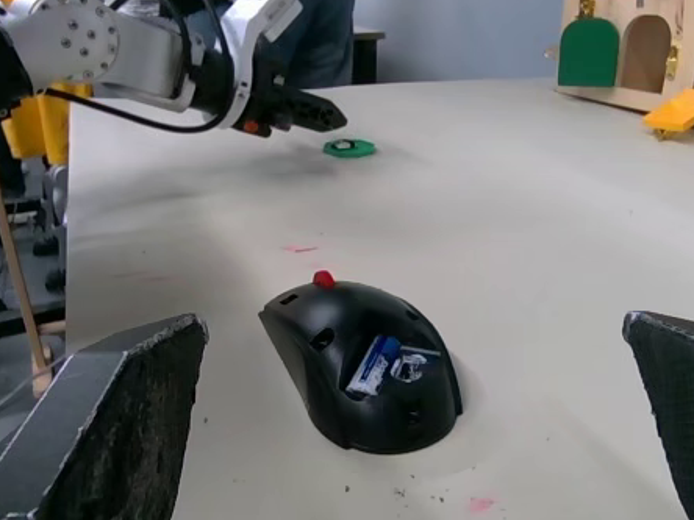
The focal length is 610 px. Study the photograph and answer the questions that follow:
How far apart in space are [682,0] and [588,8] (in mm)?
138

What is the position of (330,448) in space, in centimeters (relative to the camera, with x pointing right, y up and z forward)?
(-0.6, -7.0, 22.1)

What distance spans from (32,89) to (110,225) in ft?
0.309

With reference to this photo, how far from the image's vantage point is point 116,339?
80 millimetres

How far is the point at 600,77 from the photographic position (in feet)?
2.552

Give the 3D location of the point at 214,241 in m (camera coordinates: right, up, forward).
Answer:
(-0.083, 0.011, 0.389)

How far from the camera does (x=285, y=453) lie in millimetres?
219

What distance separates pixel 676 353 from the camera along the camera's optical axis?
88 millimetres

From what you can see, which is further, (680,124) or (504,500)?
(680,124)

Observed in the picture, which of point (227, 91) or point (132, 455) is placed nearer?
point (132, 455)

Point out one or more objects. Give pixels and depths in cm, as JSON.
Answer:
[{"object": "battery", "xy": [372, 366], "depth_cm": 22.6}]

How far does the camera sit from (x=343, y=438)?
8.63 inches

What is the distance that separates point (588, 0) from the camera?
0.794m

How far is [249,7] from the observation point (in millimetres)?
463

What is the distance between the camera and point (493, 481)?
0.206 metres

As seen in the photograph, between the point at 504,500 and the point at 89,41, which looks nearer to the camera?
the point at 504,500

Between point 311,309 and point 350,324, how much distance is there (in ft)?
0.073

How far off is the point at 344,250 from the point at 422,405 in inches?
6.69
